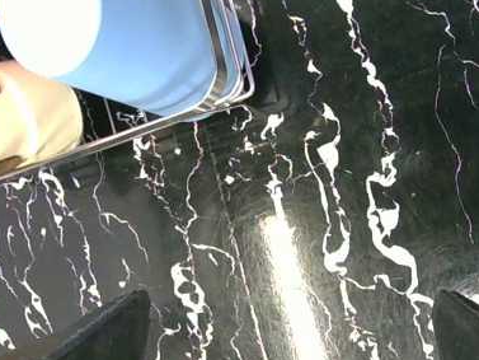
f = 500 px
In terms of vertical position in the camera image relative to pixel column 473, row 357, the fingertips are further up.
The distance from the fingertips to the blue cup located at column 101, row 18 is 16 cm.
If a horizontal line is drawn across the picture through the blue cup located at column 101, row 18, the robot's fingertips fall below it.
